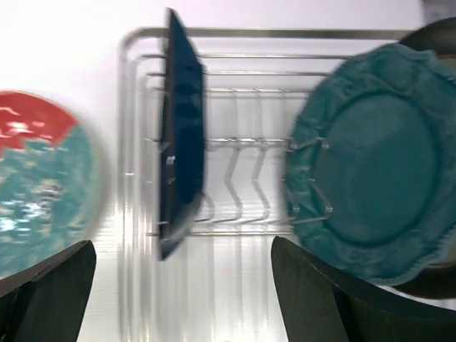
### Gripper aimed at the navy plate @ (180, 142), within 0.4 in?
No

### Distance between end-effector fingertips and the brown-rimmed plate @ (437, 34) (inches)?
10.2

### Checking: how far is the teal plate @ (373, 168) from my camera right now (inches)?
11.2

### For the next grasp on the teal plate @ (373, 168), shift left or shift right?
right

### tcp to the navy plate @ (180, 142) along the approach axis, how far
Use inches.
4.0

